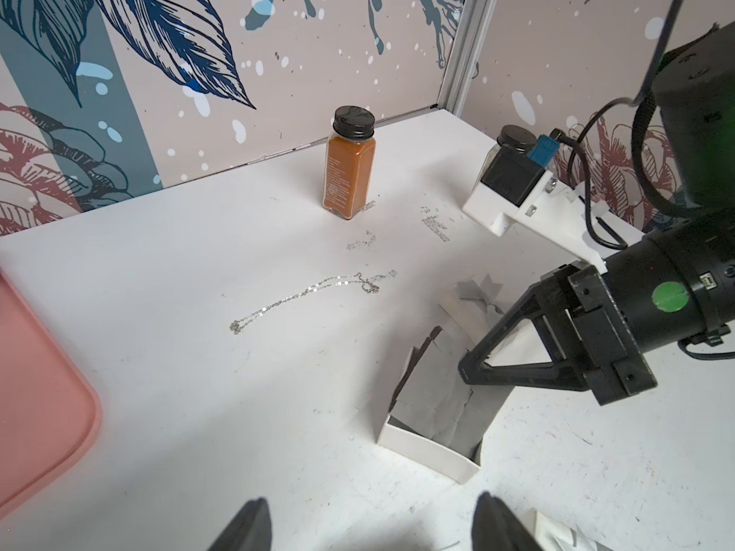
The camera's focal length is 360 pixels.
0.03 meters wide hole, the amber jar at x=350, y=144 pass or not no
